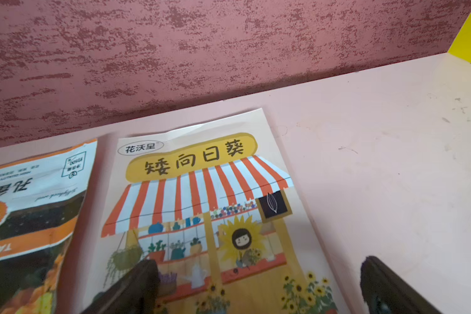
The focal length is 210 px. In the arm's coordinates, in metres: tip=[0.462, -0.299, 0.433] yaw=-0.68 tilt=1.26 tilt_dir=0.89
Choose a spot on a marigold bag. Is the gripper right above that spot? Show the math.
Marigold bag: pixel (8, 222)
Going straight down, the gripper lands at: (259, 275)
Gap right in the picture: about -0.140 m
Gap up in the picture: about 0.026 m
Picture right, in the arm's axes = (cos(yaw), sin(yaw)) = (cos(-0.68), sin(-0.68)) = (0.778, -0.629)
Picture up, in the arm's axes = (-sin(yaw), cos(yaw)) = (0.629, 0.778)
Move = gap right * picture right + gap up * picture up = -0.140 * (0.778, -0.629) + 0.026 * (0.629, 0.778) = (-0.093, 0.108) m
Goal = tip + move = (0.462, -0.299) + (-0.093, 0.108) = (0.369, -0.191) m
Distance to move = sqrt((-0.093)^2 + 0.108^2) = 0.143 m
Lined up (within 0.02 m)? 0.143 >= 0.02, so no
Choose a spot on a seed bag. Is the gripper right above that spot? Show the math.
Seed bag: pixel (207, 222)
Going straight down, the gripper lands at: (259, 275)
Gap right in the picture: about -0.029 m
Gap up in the picture: about 0.025 m
Picture right, in the arm's axes = (cos(yaw), sin(yaw)) = (cos(-0.68), sin(-0.68)) = (0.778, -0.629)
Picture up, in the arm's axes = (-sin(yaw), cos(yaw)) = (0.629, 0.778)
Move = gap right * picture right + gap up * picture up = -0.029 * (0.778, -0.629) + 0.025 * (0.629, 0.778) = (-0.007, 0.038) m
Goal = tip + move = (0.462, -0.299) + (-0.007, 0.038) = (0.455, -0.261) m
Distance to move = sqrt((-0.007)^2 + 0.038^2) = 0.039 m
Lined up (within 0.02 m)? 0.039 >= 0.02, so no
